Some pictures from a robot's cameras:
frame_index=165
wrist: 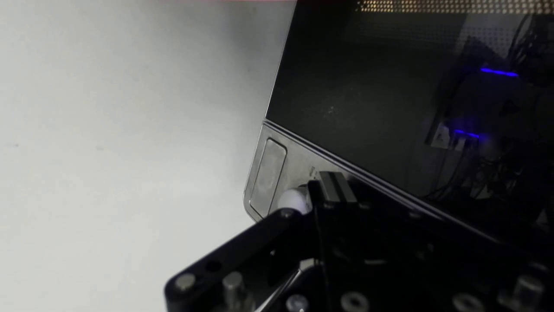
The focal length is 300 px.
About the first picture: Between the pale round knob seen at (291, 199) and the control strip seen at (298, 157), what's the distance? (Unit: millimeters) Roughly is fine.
31
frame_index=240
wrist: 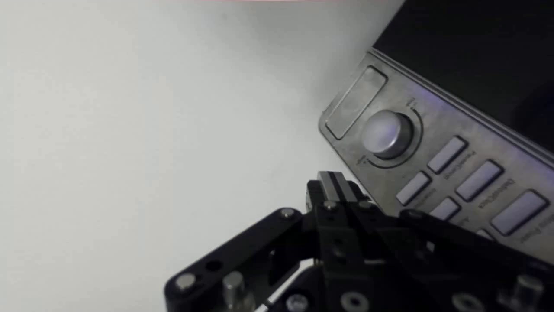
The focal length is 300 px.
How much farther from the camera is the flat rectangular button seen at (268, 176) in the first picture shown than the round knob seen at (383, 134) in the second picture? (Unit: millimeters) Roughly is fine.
33
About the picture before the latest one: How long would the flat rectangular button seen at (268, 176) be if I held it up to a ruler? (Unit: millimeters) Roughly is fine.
58
